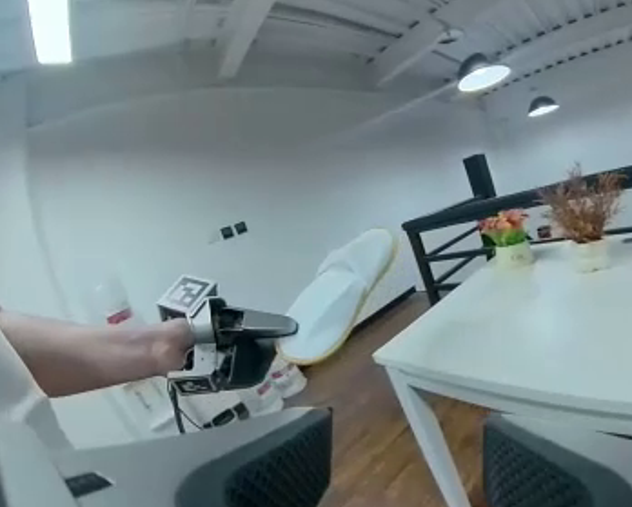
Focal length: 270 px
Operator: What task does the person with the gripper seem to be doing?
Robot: Picking up a slipper
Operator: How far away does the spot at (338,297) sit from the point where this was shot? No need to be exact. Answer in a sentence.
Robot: The distance from the camera to the spot at (338,297) is 42 centimetres.
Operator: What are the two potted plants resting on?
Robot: The white table
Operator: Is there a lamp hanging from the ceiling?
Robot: Yes, there are lamps hanging from the ceiling.
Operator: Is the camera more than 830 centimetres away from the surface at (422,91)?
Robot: No.
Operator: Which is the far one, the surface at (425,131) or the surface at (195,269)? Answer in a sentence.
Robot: In terms of distance to the camera, between the surface at (425,131) and the surface at (195,269) the larger belongs to the surface at (425,131).
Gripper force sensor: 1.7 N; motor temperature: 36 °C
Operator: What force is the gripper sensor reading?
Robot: The gripper force sensor reads 1.7 N.
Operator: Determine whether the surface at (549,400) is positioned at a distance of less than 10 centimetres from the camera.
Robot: No.
